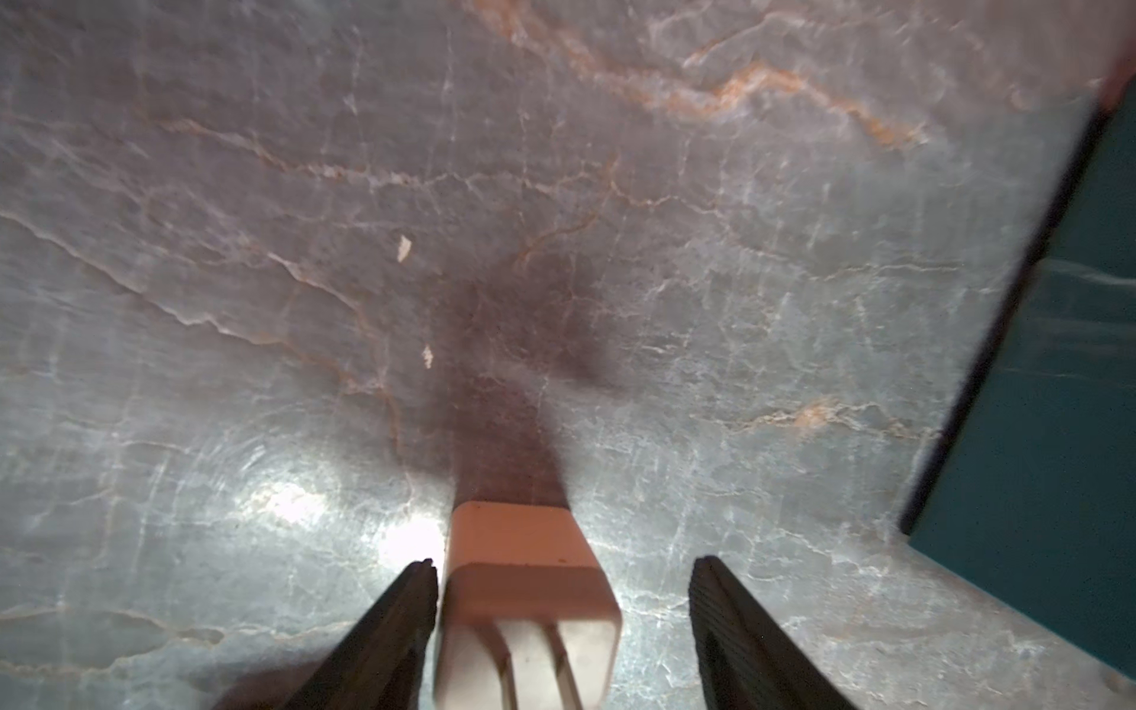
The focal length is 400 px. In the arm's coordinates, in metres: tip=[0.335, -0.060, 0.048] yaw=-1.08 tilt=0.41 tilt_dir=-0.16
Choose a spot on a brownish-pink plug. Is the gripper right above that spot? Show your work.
Brownish-pink plug: pixel (528, 590)
Spot straight below the gripper: (564, 576)
Error right in the picture ≈ -0.010 m
Error up in the picture ≈ 0.001 m
Picture right, in the arm's axes = (cos(yaw), sin(yaw)) = (cos(-1.08), sin(-1.08)) = (0.471, -0.882)
Picture up, in the arm's axes = (-sin(yaw), cos(yaw)) = (0.882, 0.471)
Move = error right × picture right + error up × picture up = -0.010 × (0.471, -0.882) + 0.001 × (0.882, 0.471) = (-0.004, 0.009) m
Target = tip + move = (0.335, -0.060) + (-0.004, 0.009) = (0.331, -0.051) m
Length of the move = √((-0.004)² + 0.009²) = 0.010 m
Lined up (within 0.02 m)? 0.010 < 0.02, so yes
